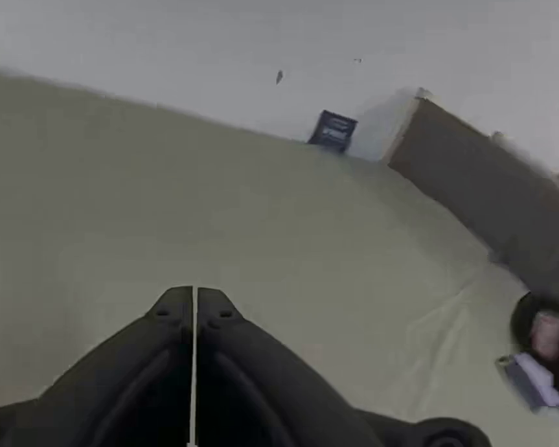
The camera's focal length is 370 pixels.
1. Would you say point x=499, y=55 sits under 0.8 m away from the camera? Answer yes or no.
no
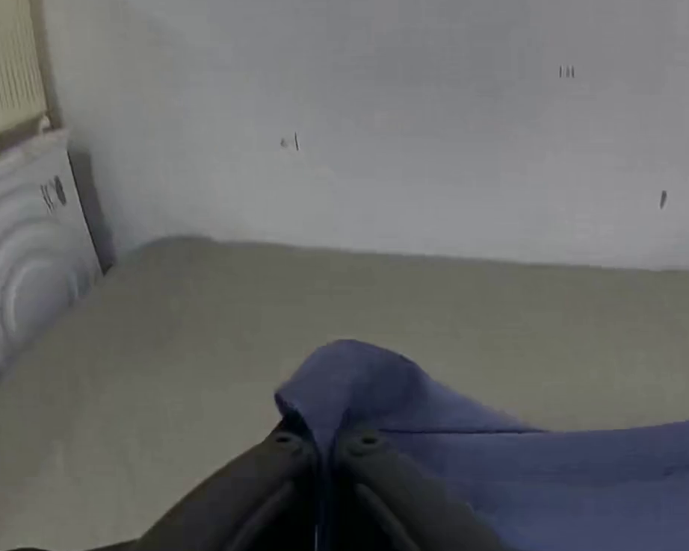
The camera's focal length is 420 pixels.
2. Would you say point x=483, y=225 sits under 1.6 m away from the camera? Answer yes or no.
yes
